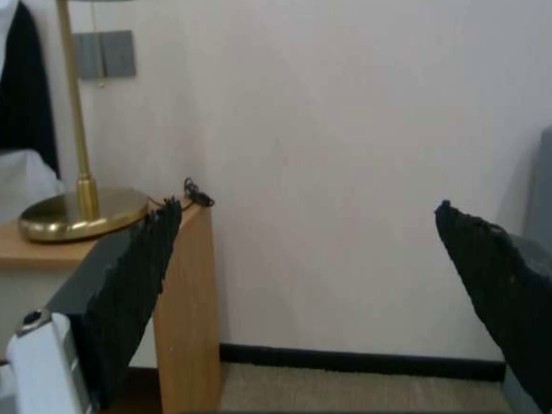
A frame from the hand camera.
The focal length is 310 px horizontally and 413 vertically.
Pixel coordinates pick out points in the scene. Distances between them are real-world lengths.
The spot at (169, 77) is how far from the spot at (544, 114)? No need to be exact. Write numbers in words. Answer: Ninety-nine centimetres
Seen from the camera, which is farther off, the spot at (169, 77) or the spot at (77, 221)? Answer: The spot at (169, 77)
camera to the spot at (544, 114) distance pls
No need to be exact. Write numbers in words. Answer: Seventy-seven centimetres
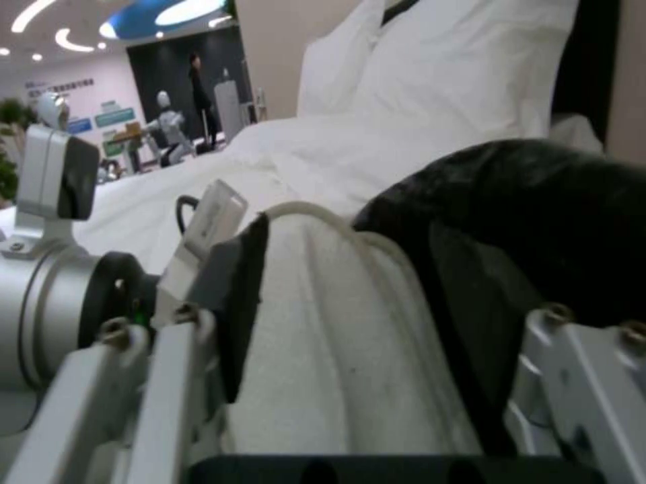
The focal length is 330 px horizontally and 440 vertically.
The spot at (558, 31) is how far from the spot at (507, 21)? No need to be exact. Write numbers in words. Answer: Nine centimetres
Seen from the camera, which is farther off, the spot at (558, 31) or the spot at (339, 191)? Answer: The spot at (558, 31)
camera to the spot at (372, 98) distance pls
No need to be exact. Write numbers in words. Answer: Ninety-one centimetres
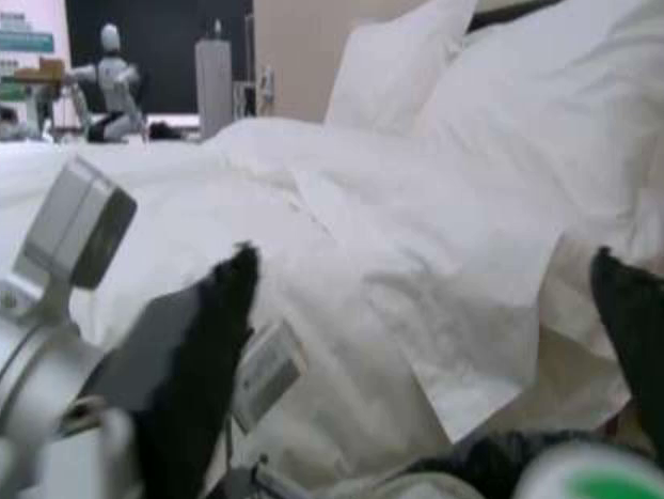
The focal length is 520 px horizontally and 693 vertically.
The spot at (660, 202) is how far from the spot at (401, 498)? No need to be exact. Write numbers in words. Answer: Sixty-four centimetres
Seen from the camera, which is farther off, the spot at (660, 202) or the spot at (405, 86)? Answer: The spot at (405, 86)
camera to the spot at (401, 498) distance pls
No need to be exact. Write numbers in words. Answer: Twenty-five centimetres
